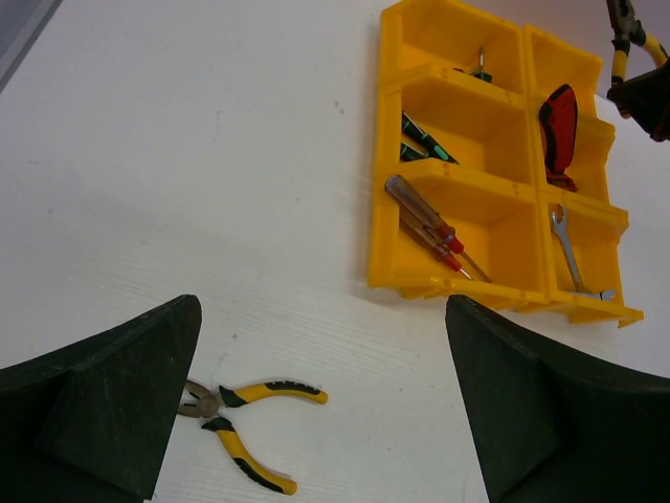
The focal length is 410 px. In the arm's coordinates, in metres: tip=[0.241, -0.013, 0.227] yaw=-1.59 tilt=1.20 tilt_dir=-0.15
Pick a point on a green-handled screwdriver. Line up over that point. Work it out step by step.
Green-handled screwdriver: pixel (410, 128)
Spot straight below the gripper: (246, 350)
Gap right in the image ≈ 0.173 m
Gap up in the image ≈ 0.258 m
Image right, in the arm's axes = (cos(yaw), sin(yaw)) = (cos(-1.59), sin(-1.59)) = (-0.019, -1.000)
Image up, in the arm's axes = (-sin(yaw), cos(yaw)) = (1.000, -0.019)
Move = gap right × image right + gap up × image up = 0.173 × (-0.019, -1.000) + 0.258 × (1.000, -0.019) = (0.255, -0.178) m
Goal = tip + move = (0.241, -0.013) + (0.255, -0.178) = (0.496, -0.191) m
Length of the move = √(0.255² + (-0.178)²) = 0.311 m
Lined up already (within 0.02 m)? 0.311 ≥ 0.02, so no
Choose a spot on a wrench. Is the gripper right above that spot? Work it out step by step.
Wrench: pixel (559, 217)
Spot straight below the gripper: (246, 350)
Gap right in the image ≈ 0.317 m
Gap up in the image ≈ 0.142 m
Image right, in the arm's axes = (cos(yaw), sin(yaw)) = (cos(-1.59), sin(-1.59)) = (-0.019, -1.000)
Image up, in the arm's axes = (-sin(yaw), cos(yaw)) = (1.000, -0.019)
Move = gap right × image right + gap up × image up = 0.317 × (-0.019, -1.000) + 0.142 × (1.000, -0.019) = (0.136, -0.320) m
Goal = tip + move = (0.241, -0.013) + (0.136, -0.320) = (0.377, -0.333) m
Length of the move = √(0.136² + (-0.320)²) = 0.348 m
Lined up (within 0.02 m)? 0.348 ≥ 0.02, so no
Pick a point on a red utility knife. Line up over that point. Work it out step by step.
Red utility knife: pixel (559, 109)
Spot straight below the gripper: (246, 350)
Gap right in the image ≈ 0.308 m
Gap up in the image ≈ 0.256 m
Image right, in the arm's axes = (cos(yaw), sin(yaw)) = (cos(-1.59), sin(-1.59)) = (-0.019, -1.000)
Image up, in the arm's axes = (-sin(yaw), cos(yaw)) = (1.000, -0.019)
Move = gap right × image right + gap up × image up = 0.308 × (-0.019, -1.000) + 0.256 × (1.000, -0.019) = (0.250, -0.313) m
Goal = tip + move = (0.241, -0.013) + (0.250, -0.313) = (0.491, -0.326) m
Length of the move = √(0.250² + (-0.313)²) = 0.401 m
Lined up already (within 0.02 m)? 0.401 ≥ 0.02, so no
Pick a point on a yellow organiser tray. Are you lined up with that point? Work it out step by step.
Yellow organiser tray: pixel (496, 196)
Spot straight below the gripper: (246, 350)
Gap right in the image ≈ 0.243 m
Gap up in the image ≈ 0.160 m
Image right, in the arm's axes = (cos(yaw), sin(yaw)) = (cos(-1.59), sin(-1.59)) = (-0.019, -1.000)
Image up, in the arm's axes = (-sin(yaw), cos(yaw)) = (1.000, -0.019)
Move = gap right × image right + gap up × image up = 0.243 × (-0.019, -1.000) + 0.160 × (1.000, -0.019) = (0.155, -0.246) m
Goal = tip + move = (0.241, -0.013) + (0.155, -0.246) = (0.396, -0.259) m
Length of the move = √(0.155² + (-0.246)²) = 0.291 m
Lined up (within 0.02 m)? 0.291 ≥ 0.02, so no
